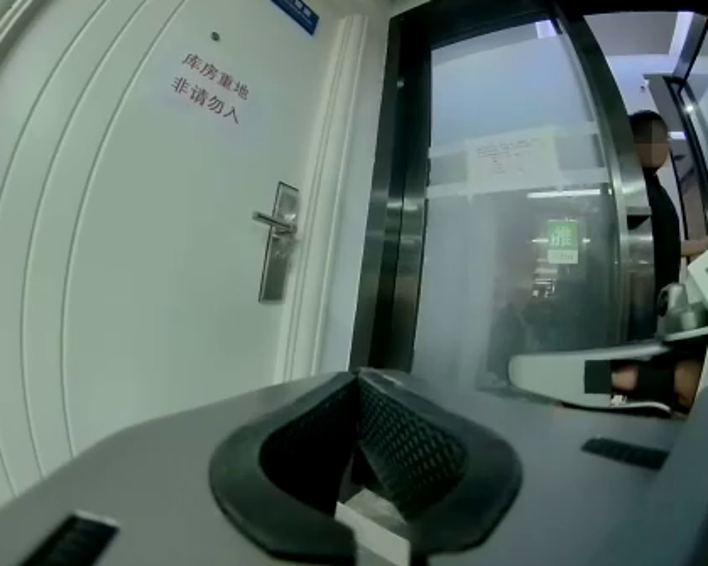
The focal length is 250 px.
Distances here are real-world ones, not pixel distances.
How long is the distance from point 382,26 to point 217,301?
57.64 inches

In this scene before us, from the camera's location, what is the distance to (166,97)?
38.4cm

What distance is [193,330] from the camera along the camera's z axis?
522 millimetres

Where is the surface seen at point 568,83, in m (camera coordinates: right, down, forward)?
(0.808, -0.709, 0.604)

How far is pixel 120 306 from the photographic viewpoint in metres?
0.397

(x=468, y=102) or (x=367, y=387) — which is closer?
(x=367, y=387)

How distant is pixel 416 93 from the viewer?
0.977m

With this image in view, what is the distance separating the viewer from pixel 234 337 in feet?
1.982

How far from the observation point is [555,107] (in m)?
0.645

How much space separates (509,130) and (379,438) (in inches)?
41.53

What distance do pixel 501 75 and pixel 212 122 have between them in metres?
1.098

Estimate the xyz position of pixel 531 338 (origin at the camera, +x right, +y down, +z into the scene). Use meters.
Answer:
(0.538, 0.183, 0.693)

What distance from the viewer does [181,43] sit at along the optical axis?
36.4 cm

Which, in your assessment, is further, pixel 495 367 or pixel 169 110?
pixel 495 367

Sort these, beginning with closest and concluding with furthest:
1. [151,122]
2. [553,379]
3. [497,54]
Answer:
[553,379] < [151,122] < [497,54]

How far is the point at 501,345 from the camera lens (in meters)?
0.746

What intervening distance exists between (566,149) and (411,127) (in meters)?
0.636

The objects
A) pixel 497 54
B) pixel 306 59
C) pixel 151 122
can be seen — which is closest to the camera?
pixel 151 122

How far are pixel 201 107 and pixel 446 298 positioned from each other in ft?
2.994

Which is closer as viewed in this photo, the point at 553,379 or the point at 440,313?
the point at 553,379

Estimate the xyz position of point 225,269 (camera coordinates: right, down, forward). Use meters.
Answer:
(-0.306, -0.027, 0.570)

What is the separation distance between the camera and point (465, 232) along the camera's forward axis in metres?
0.839

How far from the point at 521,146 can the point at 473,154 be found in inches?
6.90
